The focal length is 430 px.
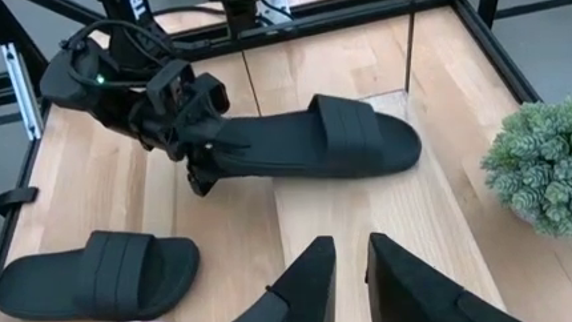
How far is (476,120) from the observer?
1.903 ft

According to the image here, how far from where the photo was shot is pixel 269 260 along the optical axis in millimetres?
505

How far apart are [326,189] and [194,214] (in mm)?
183

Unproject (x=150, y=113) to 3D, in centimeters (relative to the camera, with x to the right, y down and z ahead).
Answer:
(-14.6, -5.1, 47.9)

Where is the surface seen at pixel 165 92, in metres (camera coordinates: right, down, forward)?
(-0.119, -0.068, 0.439)

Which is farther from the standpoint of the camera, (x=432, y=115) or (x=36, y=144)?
(x=36, y=144)

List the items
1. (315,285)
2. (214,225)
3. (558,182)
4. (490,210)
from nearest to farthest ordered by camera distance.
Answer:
(315,285)
(558,182)
(490,210)
(214,225)

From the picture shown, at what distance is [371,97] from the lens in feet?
1.920

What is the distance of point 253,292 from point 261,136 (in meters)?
0.175

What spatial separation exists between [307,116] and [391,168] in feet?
0.362

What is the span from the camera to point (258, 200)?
56.3cm

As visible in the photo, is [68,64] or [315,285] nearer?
[315,285]

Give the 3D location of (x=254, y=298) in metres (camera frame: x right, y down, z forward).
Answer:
(-0.034, 0.154, 0.478)

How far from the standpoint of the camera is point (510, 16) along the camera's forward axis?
2.006 meters

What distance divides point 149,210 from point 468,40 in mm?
552

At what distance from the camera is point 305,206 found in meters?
0.488

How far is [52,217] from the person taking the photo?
0.608 m

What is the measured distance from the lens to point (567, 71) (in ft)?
5.657

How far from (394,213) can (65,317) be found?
15.10 inches

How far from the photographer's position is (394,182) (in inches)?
19.19

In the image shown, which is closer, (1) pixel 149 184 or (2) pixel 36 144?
(1) pixel 149 184

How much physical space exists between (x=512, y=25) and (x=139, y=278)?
2.064 metres

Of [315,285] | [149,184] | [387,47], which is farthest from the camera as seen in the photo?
[387,47]
